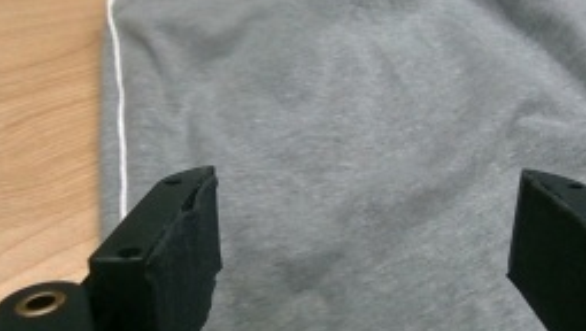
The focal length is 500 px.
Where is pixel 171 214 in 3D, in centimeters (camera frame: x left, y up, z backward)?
(2.0, -0.8, -8.2)

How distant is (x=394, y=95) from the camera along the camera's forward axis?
211 mm

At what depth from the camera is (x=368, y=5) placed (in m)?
0.24

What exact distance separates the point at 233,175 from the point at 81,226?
0.175ft

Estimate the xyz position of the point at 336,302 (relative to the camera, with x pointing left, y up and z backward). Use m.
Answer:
(-0.014, -0.043, -0.156)

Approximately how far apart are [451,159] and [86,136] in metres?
0.14

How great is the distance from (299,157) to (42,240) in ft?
0.30

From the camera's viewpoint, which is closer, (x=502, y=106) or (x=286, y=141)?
(x=286, y=141)

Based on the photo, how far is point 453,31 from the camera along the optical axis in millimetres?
248

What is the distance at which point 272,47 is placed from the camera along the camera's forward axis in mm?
208

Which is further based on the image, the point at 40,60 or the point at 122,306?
the point at 40,60

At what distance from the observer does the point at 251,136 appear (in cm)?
18.8

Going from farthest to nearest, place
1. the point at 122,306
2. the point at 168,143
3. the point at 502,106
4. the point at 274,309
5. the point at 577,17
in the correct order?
the point at 577,17, the point at 502,106, the point at 168,143, the point at 274,309, the point at 122,306

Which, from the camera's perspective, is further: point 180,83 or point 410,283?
point 180,83

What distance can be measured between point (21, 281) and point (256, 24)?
0.13 m

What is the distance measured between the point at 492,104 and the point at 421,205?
0.218ft

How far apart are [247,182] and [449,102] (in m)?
0.10

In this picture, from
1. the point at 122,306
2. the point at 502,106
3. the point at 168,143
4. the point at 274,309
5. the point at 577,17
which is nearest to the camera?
the point at 122,306

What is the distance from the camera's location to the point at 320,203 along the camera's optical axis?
0.571 feet

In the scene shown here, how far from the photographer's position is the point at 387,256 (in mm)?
167

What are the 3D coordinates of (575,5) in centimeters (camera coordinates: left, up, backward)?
(-15.7, 8.9, -26.9)

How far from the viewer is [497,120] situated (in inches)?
8.16

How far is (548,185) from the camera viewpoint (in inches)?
3.52
